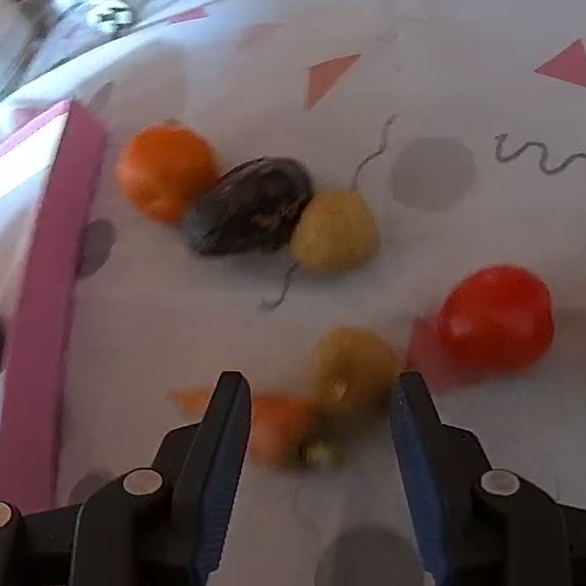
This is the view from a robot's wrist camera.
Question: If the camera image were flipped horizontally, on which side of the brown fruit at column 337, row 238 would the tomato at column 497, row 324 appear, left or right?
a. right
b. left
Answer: b

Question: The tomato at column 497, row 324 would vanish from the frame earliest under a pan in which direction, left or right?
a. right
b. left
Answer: b

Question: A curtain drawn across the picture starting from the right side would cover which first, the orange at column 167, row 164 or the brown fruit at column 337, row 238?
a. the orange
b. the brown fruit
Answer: b

